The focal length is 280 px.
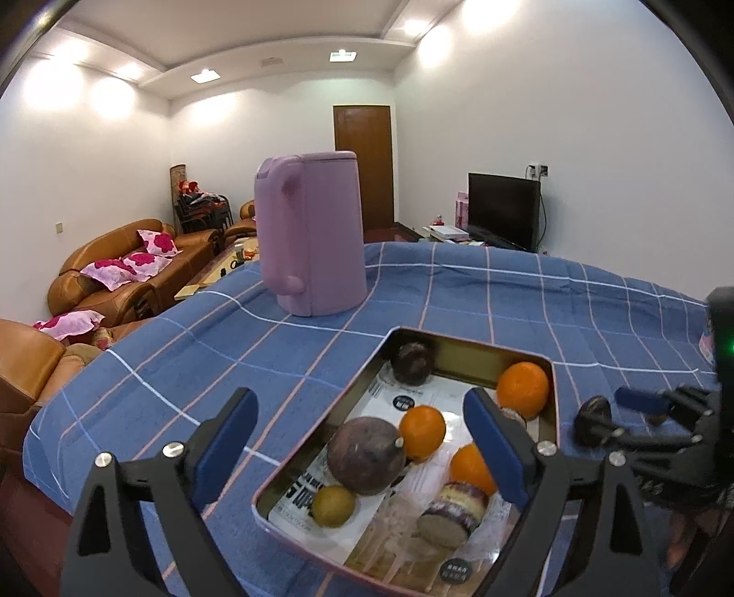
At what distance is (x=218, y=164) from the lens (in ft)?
11.170

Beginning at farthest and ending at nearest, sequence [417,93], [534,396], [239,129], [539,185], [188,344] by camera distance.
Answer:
1. [239,129]
2. [417,93]
3. [539,185]
4. [188,344]
5. [534,396]

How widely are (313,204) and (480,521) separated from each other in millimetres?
340

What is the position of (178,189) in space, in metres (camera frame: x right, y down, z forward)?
(-2.678, -1.843, 3.234)

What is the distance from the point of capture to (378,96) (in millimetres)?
3375

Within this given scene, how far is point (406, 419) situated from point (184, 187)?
4284 mm

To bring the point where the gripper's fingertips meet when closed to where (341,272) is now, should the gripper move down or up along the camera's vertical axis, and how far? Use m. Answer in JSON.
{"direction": "up", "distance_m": 0.090}

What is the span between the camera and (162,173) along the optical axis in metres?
2.980

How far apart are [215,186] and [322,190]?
4.263m

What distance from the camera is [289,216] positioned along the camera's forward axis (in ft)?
1.039

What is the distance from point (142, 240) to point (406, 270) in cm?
299.7

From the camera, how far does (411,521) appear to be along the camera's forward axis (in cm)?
13.6

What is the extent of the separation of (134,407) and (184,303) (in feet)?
0.649

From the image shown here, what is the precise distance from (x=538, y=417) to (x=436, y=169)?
10.253 feet

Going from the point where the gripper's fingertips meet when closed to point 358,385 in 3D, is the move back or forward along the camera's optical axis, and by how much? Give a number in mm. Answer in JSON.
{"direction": "forward", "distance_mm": 77}

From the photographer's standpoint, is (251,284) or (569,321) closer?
(569,321)

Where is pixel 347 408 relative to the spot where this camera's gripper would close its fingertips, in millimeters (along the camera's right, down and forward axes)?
(-9, 35, 68)

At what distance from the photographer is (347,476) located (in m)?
0.142

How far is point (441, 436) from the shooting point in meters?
0.175

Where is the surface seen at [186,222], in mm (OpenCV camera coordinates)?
(-2416, -1282, 3240)

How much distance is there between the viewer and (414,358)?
0.237 metres

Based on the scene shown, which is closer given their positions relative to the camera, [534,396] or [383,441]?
[383,441]

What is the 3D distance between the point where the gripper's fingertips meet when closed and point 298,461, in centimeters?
6.6

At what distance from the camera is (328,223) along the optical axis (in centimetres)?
33.6

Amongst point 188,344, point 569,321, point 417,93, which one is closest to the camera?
point 188,344

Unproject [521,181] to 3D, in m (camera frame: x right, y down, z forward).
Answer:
(0.971, -0.792, 1.338)
